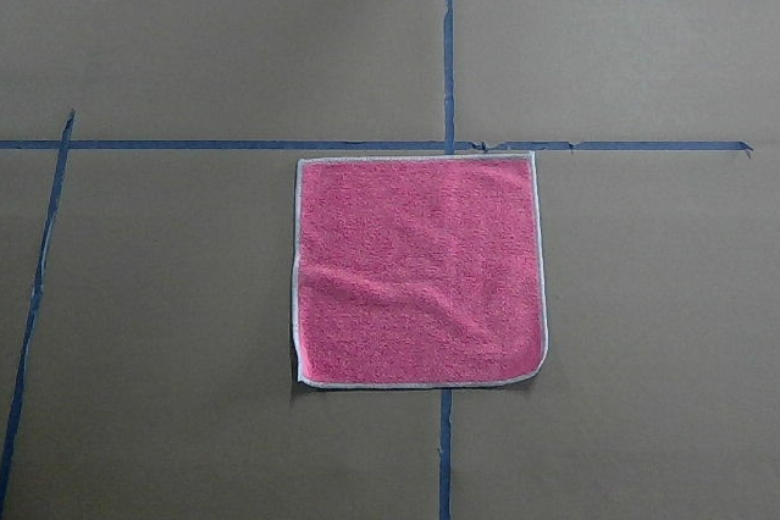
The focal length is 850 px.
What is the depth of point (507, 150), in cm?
89.5
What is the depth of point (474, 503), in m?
0.769
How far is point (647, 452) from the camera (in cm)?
78.9
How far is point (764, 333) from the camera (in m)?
0.828
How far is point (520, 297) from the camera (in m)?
0.838
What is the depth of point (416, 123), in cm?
90.3
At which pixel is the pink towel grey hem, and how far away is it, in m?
(410, 271), 0.846 m
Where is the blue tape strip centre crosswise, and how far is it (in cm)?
(31, 145), 89.5 cm
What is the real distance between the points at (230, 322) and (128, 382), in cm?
10.7
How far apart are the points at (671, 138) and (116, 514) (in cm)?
65.1
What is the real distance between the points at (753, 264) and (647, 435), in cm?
20.8
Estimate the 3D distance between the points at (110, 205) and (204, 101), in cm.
14.7
